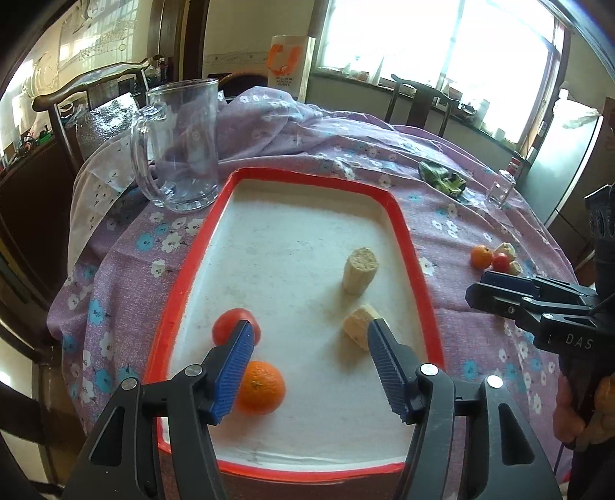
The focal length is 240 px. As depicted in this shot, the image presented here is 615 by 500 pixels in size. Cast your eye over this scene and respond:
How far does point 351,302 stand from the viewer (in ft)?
0.69

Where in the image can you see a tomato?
(231, 325)

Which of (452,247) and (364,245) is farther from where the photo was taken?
(452,247)

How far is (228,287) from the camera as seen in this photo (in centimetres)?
19.8

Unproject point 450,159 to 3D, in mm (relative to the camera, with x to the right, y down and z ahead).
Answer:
(448, -332, 612)

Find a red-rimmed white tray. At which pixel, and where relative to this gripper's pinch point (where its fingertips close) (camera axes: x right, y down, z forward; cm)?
(400, 215), offset (10.7, -9.2, 13.6)

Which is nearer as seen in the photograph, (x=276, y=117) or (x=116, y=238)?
(x=116, y=238)

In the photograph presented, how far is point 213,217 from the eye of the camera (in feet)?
0.72

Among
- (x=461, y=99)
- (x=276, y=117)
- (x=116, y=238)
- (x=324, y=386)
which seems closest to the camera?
(x=324, y=386)

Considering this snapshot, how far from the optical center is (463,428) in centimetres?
13.7

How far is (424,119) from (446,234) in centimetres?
130.8

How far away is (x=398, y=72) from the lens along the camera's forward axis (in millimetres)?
1119

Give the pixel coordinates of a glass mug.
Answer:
(181, 146)

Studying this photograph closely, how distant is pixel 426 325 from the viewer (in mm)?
184

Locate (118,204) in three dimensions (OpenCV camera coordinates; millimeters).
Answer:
(-259, -79, 233)

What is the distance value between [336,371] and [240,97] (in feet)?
1.35

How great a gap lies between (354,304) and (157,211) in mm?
255

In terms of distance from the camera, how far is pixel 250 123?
331 millimetres

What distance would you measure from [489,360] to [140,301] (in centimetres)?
35.3

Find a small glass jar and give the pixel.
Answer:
(500, 188)

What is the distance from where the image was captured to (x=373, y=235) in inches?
10.73
